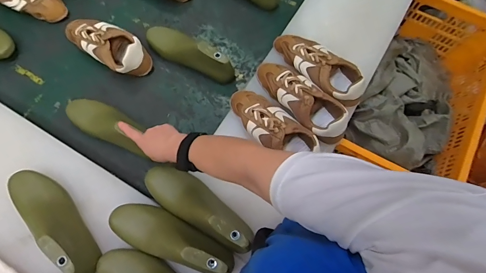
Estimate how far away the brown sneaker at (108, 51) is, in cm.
73.4
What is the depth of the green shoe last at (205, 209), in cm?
55.7
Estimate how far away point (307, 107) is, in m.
0.617
